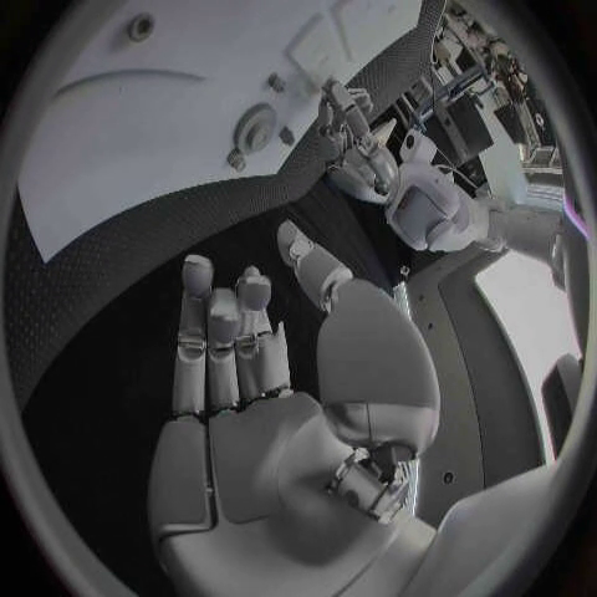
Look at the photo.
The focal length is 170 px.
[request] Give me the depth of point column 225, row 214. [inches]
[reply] 12.2 in
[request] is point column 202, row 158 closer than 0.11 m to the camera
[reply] no
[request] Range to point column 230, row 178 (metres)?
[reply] 0.221 m
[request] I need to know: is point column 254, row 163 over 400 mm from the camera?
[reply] no
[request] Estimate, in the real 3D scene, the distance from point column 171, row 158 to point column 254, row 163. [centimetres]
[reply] 15.3 cm
